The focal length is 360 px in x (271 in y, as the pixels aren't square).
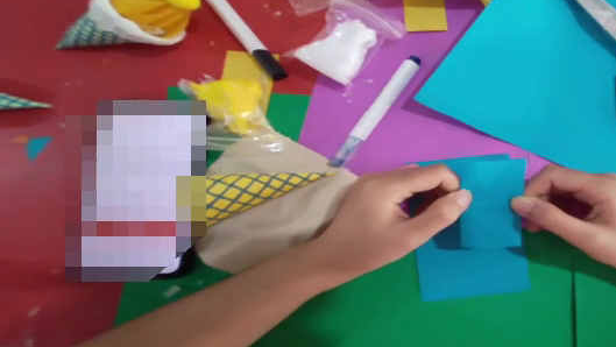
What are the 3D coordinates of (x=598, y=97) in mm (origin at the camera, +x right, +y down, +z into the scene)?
(201, -75, 209)

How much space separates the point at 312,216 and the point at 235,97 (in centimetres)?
12.3

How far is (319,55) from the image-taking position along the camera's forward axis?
279mm

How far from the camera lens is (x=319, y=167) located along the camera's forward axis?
11.45 inches

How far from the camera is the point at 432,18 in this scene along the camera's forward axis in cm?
27.2

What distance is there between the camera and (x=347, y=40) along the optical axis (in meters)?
0.27

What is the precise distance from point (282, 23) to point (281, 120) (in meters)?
0.10

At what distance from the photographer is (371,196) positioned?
0.683ft

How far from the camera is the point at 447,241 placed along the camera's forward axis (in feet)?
0.81

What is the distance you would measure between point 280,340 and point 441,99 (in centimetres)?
25.2

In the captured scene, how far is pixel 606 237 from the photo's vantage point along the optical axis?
15.8cm

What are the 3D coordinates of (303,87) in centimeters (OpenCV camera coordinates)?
(-0.2, -8.7, 30.6)

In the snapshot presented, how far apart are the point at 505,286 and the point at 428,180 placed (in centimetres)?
12.6

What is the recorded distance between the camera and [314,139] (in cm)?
29.9

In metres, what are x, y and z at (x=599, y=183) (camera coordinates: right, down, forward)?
(0.154, 0.009, 0.161)

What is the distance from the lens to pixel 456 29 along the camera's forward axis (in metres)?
0.26
